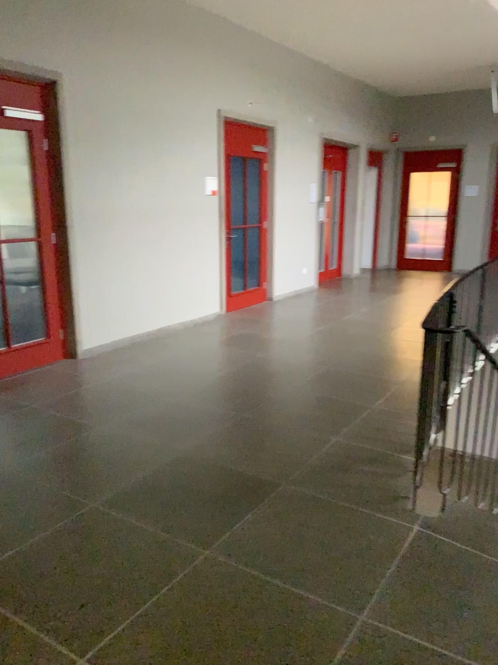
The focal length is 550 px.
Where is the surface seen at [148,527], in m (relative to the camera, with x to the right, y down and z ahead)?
(-0.45, 0.91, 2.48)

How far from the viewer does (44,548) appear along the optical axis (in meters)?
2.33

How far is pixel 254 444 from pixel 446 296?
1.43 meters

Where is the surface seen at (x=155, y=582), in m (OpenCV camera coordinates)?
(-0.36, 0.99, 2.13)

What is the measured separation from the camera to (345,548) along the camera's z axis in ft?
7.73

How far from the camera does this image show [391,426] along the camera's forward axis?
11.9ft

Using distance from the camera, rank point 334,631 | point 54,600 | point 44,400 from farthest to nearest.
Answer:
point 44,400
point 54,600
point 334,631

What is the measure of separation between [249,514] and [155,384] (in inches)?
78.5

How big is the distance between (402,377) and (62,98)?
373 centimetres

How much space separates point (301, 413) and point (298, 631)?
2019 mm

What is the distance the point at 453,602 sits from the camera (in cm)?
204

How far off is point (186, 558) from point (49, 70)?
4031 millimetres

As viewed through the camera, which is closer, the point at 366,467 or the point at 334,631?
the point at 334,631

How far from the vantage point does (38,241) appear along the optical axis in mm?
4691

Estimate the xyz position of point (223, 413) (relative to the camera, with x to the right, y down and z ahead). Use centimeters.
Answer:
(-17, 61, 385)

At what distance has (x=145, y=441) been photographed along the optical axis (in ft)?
11.1

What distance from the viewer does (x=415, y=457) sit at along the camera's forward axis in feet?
9.20

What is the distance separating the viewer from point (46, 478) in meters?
2.92

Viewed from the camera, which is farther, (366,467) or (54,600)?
(366,467)

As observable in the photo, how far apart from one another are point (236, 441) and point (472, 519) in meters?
1.41

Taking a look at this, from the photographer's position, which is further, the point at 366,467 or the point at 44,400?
the point at 44,400

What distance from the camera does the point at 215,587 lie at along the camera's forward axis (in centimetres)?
211

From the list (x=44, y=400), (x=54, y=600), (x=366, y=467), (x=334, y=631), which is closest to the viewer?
(x=334, y=631)
